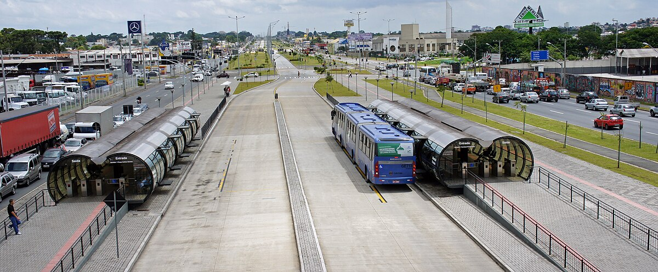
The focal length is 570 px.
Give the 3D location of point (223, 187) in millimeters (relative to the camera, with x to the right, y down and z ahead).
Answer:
(-5295, 2600, 28672)

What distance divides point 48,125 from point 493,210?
3118 centimetres

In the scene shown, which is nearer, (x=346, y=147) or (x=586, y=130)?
(x=346, y=147)

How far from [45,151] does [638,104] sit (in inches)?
2224

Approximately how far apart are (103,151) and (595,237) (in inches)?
805

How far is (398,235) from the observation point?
20781mm

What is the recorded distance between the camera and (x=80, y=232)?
837 inches

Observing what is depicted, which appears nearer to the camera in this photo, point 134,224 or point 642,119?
point 134,224

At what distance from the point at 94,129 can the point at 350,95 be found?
41237 millimetres

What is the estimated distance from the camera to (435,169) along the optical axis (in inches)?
1059

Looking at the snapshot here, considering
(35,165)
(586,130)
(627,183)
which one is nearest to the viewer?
(627,183)

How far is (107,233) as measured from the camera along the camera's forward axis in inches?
824

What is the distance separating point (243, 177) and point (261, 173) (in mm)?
1418

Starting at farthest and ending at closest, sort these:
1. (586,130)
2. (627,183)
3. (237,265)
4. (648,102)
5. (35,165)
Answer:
(648,102)
(586,130)
(35,165)
(627,183)
(237,265)

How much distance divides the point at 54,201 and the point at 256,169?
11.2m

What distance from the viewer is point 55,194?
82.2 ft

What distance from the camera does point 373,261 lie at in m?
18.2

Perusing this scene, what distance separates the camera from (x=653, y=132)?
4400cm

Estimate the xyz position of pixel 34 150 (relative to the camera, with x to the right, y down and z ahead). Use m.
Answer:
(-19.05, 0.94, 36.94)

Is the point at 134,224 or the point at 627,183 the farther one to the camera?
the point at 627,183

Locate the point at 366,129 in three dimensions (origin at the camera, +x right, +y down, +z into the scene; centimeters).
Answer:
(199, -36, 3034)

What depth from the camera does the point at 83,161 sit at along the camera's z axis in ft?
83.4

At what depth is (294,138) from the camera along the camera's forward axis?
4319 cm
